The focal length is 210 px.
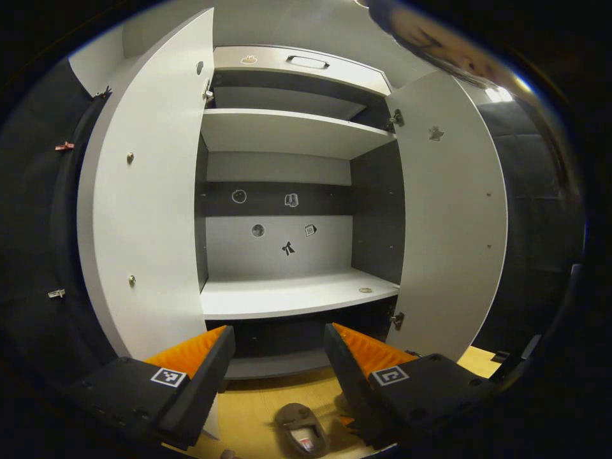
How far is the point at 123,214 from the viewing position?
98 mm

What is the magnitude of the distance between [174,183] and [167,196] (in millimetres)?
30

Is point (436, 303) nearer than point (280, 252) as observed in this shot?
Yes

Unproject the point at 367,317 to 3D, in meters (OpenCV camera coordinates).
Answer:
(0.215, 0.330, 0.603)

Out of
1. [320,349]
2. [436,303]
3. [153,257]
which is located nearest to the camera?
[153,257]

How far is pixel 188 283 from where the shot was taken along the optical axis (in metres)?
0.255

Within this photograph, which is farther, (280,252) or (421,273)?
(280,252)

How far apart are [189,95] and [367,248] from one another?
654 mm

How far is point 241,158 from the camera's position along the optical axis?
598mm

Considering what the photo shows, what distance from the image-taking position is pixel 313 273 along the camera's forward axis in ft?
2.094

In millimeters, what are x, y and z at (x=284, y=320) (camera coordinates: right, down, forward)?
(-67, 357, 633)

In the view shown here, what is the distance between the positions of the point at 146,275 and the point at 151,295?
0.023 m

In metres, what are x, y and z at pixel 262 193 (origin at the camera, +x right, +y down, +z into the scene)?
(-0.134, -0.130, 0.625)

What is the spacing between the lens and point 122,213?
9.6cm

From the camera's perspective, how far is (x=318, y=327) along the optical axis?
598mm

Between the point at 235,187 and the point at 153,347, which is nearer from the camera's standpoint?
the point at 153,347

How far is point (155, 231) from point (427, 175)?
50.3 cm

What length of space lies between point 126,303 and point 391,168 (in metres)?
0.617

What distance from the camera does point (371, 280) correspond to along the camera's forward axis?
1.844 feet

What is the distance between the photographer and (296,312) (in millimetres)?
376

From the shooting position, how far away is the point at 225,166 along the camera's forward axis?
581 mm

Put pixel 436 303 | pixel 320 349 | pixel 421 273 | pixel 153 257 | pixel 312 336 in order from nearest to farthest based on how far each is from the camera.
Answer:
pixel 153 257
pixel 436 303
pixel 421 273
pixel 320 349
pixel 312 336

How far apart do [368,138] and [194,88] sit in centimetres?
45.7
